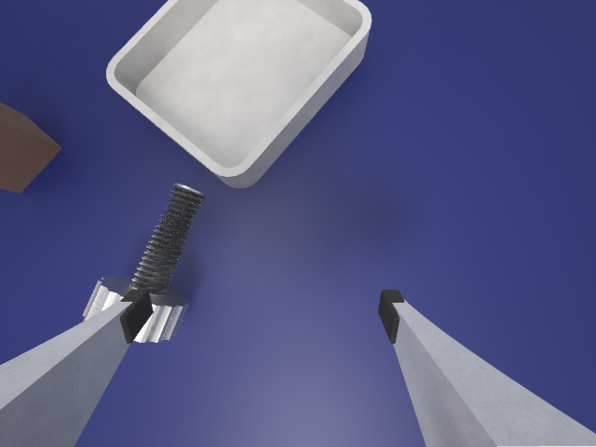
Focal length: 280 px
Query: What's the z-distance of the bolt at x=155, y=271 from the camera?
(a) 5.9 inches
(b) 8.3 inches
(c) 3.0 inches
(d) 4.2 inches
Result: a
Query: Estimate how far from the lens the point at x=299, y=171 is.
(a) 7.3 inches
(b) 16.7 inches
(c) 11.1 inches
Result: a
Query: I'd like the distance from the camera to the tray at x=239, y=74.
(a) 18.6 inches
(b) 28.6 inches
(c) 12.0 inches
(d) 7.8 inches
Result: d
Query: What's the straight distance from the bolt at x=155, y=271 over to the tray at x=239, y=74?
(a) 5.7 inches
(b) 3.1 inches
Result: a
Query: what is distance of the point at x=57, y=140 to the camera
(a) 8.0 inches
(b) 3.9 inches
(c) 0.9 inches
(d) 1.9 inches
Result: a
